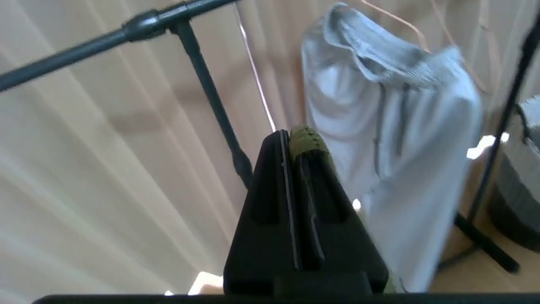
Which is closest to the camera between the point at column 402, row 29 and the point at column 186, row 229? the point at column 402, row 29
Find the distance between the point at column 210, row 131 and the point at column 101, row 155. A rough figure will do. 259 millimetres
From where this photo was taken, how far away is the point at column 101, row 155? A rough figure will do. 636 millimetres
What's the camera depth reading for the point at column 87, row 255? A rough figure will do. 796 millimetres
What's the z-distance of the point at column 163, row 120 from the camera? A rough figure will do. 637 millimetres
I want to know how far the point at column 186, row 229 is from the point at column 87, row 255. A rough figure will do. 288 millimetres
